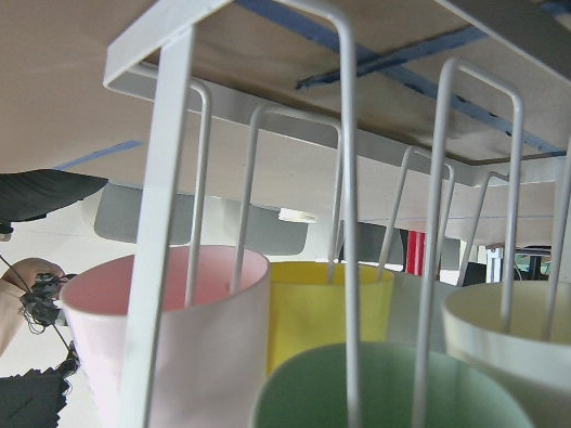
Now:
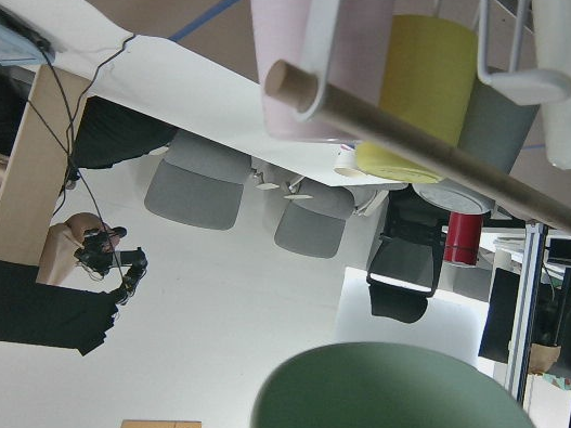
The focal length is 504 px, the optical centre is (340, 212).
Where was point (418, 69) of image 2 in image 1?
hidden
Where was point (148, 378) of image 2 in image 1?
hidden
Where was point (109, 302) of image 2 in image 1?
[58, 381]
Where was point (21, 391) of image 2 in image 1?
out of view
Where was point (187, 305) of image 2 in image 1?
hidden
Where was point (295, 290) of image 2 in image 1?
hidden
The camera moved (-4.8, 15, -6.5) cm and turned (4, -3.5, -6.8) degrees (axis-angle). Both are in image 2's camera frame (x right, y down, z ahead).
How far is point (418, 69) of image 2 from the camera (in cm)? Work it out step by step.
Match in image 1: hidden, so can't triangulate
Depth ≈ 27.2 cm
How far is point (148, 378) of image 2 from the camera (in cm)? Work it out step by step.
Match in image 1: hidden, so can't triangulate
Depth ≈ 231.3 cm
